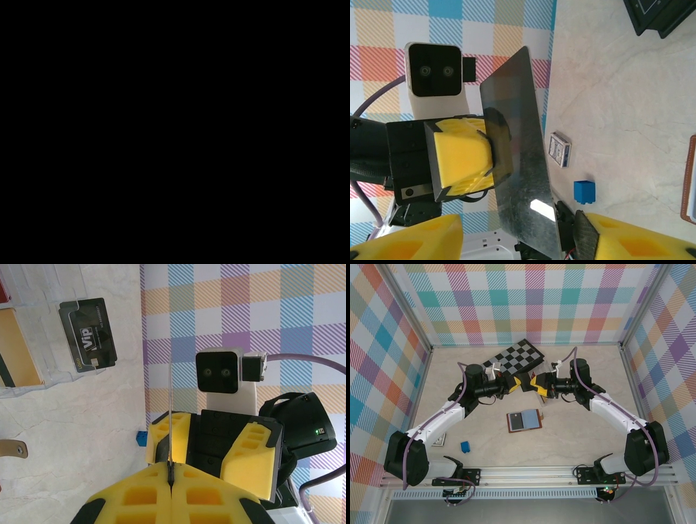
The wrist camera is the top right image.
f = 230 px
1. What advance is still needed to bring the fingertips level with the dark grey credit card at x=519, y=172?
0.019 metres
